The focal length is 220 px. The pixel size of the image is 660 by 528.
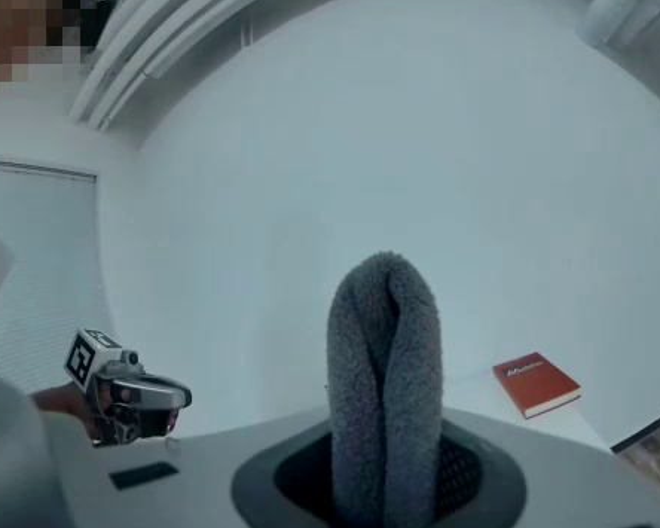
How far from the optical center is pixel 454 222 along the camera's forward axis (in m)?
0.65

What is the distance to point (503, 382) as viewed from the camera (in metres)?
0.48

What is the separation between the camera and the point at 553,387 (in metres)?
0.34

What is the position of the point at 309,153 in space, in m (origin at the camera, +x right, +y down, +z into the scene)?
(-0.088, -0.420, 0.847)

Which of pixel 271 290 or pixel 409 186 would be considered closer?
pixel 409 186

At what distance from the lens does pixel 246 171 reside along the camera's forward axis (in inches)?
38.05

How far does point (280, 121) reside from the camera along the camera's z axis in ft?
2.97

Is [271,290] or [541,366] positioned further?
[271,290]

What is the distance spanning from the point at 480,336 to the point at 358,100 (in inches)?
38.48

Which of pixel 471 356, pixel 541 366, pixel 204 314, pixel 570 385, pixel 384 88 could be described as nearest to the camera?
pixel 570 385

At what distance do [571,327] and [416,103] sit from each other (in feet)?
3.24

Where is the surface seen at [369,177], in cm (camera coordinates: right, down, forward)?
(12.8, -30.3, 76.0)

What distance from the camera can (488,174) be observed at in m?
0.60

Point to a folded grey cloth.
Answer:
(385, 359)

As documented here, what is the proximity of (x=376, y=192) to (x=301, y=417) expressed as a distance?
3.128ft

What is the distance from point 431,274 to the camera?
2.228 feet

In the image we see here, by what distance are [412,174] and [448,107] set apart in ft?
0.96

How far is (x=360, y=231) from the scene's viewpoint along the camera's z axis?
2.541ft
